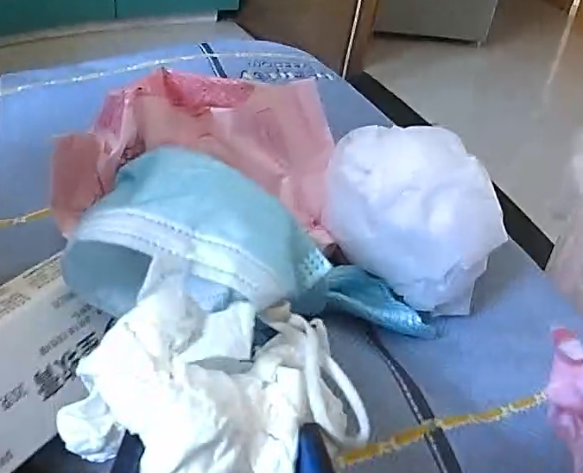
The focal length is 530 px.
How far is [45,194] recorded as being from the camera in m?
0.258

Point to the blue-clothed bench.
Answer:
[458,375]

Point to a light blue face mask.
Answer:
[189,239]

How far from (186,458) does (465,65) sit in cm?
207.3

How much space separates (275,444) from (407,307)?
0.125 metres

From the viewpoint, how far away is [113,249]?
0.147 meters

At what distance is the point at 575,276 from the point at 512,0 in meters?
3.892

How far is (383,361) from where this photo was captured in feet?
0.683

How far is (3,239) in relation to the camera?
0.229 meters

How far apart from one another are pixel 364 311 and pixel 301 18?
136.3 cm

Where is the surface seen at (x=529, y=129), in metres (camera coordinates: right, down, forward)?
(0.781, -0.367, 1.595)

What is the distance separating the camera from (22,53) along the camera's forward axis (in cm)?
136.8

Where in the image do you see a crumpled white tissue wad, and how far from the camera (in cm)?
[215, 417], 9.8 cm

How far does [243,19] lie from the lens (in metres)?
1.719

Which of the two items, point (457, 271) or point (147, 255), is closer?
point (147, 255)

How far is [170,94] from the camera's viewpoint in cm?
22.1

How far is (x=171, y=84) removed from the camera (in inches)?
8.72

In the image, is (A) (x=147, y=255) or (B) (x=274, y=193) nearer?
(A) (x=147, y=255)

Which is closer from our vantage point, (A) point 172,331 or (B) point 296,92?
(A) point 172,331

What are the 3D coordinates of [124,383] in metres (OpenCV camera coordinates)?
(-0.033, 0.029, 0.100)
